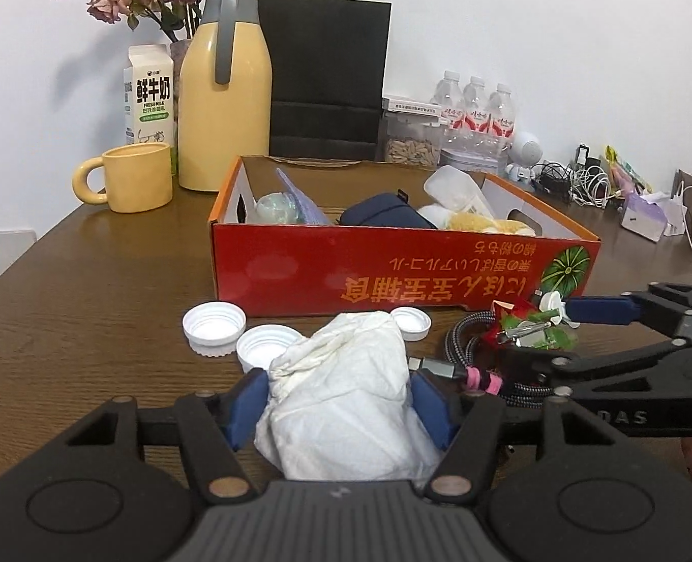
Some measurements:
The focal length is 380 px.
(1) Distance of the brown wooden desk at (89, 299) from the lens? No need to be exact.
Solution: It's about 26 cm away.
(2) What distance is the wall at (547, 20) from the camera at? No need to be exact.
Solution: I'd say 65 cm.
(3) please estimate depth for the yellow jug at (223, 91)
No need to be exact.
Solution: The depth is 45 cm.
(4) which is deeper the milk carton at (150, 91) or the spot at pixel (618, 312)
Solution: Looks like the milk carton at (150, 91).
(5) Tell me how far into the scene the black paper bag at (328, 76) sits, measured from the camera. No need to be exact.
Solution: That's 59 cm.
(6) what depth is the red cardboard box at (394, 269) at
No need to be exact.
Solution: Somewhere near 26 cm.
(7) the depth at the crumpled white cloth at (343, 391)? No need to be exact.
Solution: 13 cm or so.
